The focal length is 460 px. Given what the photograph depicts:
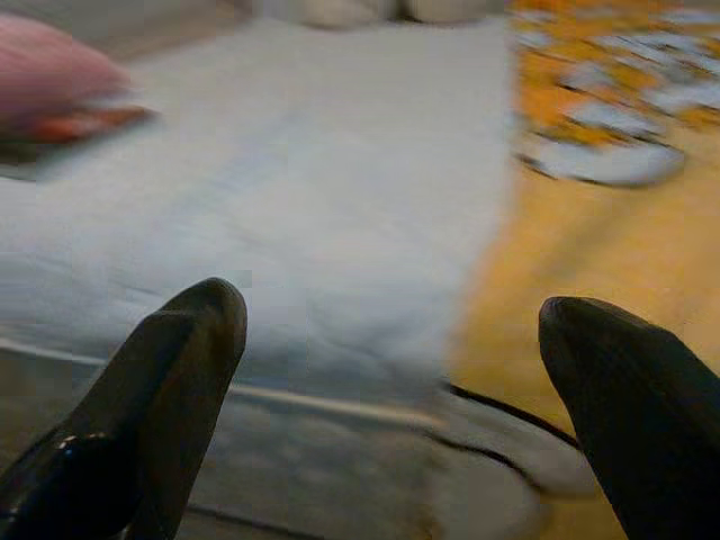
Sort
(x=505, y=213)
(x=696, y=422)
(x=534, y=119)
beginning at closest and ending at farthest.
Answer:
(x=696, y=422) → (x=505, y=213) → (x=534, y=119)

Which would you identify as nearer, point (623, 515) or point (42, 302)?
point (623, 515)

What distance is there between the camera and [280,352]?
34.5 cm

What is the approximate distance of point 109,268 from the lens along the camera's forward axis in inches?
15.37

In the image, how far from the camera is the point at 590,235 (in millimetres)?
333

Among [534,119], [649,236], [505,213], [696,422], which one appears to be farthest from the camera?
[534,119]

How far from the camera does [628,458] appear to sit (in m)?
0.075

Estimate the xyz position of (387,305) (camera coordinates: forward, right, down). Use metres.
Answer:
(0.339, 0.022, 0.029)

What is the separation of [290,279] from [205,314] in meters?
0.280

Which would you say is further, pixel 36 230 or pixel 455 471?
pixel 36 230

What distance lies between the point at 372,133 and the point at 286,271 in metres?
0.264

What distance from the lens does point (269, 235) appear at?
394mm

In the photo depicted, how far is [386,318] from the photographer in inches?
13.24

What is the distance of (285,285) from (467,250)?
5.77 inches

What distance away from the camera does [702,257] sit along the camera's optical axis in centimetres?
30.4

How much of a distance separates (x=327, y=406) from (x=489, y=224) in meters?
0.197

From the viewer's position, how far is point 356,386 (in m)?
0.339

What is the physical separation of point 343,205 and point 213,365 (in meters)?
0.346

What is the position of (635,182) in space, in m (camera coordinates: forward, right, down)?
(0.351, 0.218, -0.066)

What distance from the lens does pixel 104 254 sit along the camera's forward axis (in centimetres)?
40.0

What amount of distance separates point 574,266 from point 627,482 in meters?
0.272

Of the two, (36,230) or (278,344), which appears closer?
(278,344)

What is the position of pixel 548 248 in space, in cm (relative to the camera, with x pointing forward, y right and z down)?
(33.7, 14.3, -1.4)
